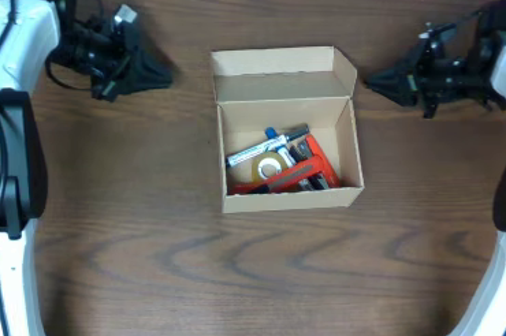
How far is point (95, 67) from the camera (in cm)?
82.0
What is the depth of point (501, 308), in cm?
62.0
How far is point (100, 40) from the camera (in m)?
0.820
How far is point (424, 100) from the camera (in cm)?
87.8
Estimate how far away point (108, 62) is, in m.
0.823
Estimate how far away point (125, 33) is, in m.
0.820
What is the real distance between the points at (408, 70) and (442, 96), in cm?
6.2
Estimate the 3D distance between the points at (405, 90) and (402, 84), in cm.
1.3
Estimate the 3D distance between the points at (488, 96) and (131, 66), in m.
0.474
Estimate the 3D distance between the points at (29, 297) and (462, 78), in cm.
61.0
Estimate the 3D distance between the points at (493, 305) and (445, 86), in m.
0.335
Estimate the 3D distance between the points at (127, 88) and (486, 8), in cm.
49.6
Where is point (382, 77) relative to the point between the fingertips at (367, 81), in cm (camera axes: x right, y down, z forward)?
2.1, -0.5, -0.7
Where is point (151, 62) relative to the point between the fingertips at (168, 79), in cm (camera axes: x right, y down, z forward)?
-2.3, -2.3, -2.0
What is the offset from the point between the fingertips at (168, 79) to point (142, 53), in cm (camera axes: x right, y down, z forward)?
-3.4, -3.3, -2.8
